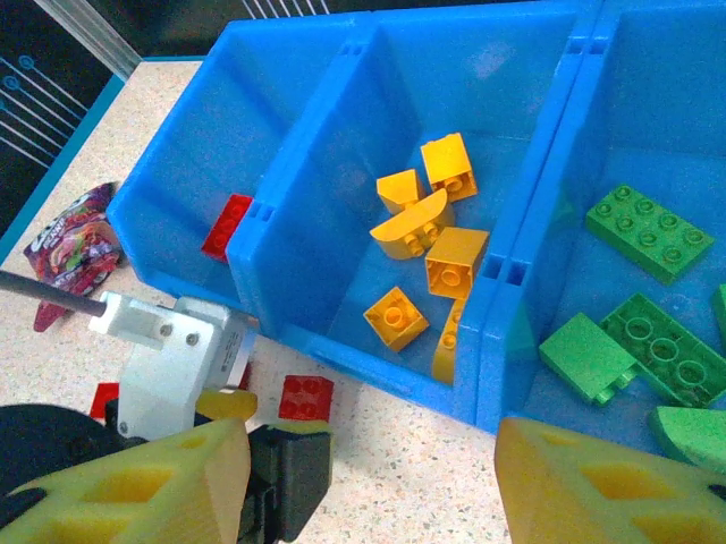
[request] How far is the spot at pixel 585,379 from me, looking through this camera? I need it in centimeters.
[reply] 23.7
[request] Please determine how far apart the spot at pixel 353,476 and the spot at pixel 30,356 are. I need it in centimeters.
[reply] 41.6
[request] What's the depth to the spot at pixel 30,356? I need it in centimeters.
[reply] 49.1
[request] Is it the spot at pixel 158,251 or the spot at pixel 393,230 that's farther from the camera?
[reply] spot at pixel 158,251
[request] What distance separates the spot at pixel 289,126 from the camera? I need it in centimeters.
[reply] 47.2
